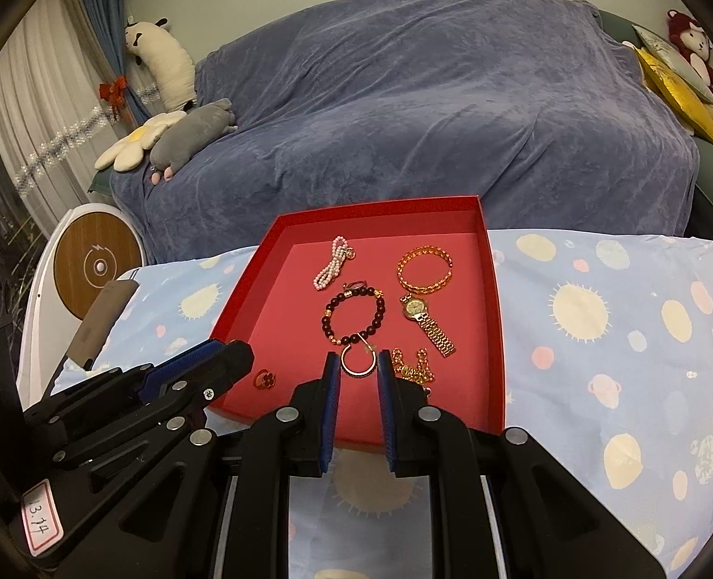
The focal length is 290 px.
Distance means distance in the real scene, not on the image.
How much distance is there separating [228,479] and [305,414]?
33 mm

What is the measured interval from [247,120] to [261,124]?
173 mm

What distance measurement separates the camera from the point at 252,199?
80.4 cm

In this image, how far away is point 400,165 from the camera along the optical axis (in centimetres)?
65.2

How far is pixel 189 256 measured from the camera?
1006 mm

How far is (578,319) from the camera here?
20.3 cm

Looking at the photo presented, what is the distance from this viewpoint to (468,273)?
0.27 metres

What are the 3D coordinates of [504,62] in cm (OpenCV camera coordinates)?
(52.0, -79.4, 66.5)

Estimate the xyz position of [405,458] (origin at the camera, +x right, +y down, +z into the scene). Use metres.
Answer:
(0.013, 0.044, 0.064)

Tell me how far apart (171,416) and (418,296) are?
229mm

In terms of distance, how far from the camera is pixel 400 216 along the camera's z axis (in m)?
0.31

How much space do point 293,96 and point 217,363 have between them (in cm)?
116.6

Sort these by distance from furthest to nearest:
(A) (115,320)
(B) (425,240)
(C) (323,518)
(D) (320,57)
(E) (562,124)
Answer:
(D) (320,57) > (E) (562,124) > (A) (115,320) > (B) (425,240) > (C) (323,518)

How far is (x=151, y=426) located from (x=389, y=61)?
111.8 cm

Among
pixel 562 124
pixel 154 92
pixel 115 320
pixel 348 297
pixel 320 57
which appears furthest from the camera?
pixel 154 92

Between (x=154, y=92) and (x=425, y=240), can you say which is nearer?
(x=425, y=240)

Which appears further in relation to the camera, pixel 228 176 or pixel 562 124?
pixel 228 176

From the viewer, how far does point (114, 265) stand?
0.85 m

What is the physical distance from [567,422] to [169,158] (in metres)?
1.29

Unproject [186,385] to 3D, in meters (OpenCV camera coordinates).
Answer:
(-0.067, 0.038, 0.094)

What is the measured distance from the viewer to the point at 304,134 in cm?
72.8

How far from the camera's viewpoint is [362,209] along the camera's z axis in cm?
31.1

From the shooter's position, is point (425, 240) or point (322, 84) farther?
point (322, 84)
